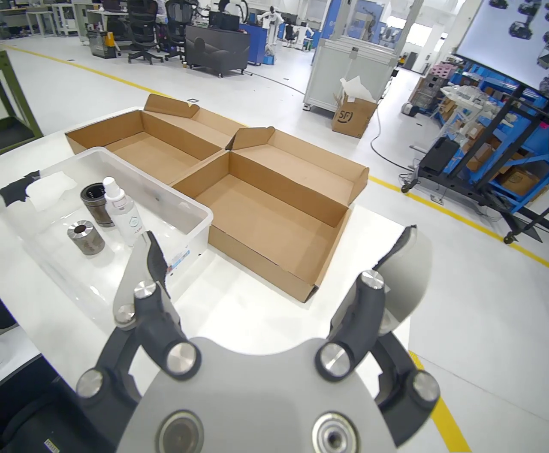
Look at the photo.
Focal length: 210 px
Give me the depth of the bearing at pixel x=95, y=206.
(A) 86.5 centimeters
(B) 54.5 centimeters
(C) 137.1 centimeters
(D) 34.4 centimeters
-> (D)
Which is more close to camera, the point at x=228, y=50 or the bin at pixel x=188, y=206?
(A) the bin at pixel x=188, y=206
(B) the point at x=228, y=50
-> (A)
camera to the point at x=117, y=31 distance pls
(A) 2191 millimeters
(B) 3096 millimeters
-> (B)
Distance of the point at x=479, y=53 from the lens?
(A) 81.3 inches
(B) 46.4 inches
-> (B)
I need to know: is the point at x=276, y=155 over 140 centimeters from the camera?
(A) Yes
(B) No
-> (B)
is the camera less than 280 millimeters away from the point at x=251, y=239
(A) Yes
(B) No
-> (B)
